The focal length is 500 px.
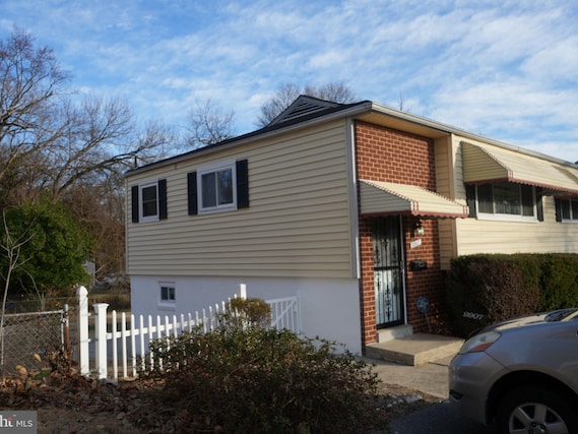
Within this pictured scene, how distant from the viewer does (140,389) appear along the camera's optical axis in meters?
5.46

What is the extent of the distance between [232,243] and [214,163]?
179 cm

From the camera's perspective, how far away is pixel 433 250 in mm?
9353

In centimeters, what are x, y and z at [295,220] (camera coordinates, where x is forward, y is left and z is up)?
(892, -11, -5)

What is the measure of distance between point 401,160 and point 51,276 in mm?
16153

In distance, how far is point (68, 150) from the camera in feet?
103

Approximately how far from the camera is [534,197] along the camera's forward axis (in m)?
11.9

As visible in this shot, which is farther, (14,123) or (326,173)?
(14,123)

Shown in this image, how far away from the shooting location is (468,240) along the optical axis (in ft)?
31.1

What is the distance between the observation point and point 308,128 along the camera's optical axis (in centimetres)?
868

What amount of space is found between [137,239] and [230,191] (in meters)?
4.10

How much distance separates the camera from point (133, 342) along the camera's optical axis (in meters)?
6.29

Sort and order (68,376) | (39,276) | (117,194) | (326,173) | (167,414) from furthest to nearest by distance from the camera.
(117,194) → (39,276) → (326,173) → (68,376) → (167,414)

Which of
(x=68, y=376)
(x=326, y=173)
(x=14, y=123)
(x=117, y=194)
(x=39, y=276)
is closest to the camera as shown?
(x=68, y=376)

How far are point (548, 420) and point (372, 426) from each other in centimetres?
129

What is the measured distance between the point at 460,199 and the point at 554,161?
16.5ft

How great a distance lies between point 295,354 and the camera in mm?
4176

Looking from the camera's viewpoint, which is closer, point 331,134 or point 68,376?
point 68,376

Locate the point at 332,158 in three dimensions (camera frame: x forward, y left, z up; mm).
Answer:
(8324, -731, 986)

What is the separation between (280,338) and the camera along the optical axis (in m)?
4.48

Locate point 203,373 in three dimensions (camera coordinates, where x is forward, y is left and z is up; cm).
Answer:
(420, 72, -132)

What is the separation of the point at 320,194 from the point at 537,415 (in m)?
5.37
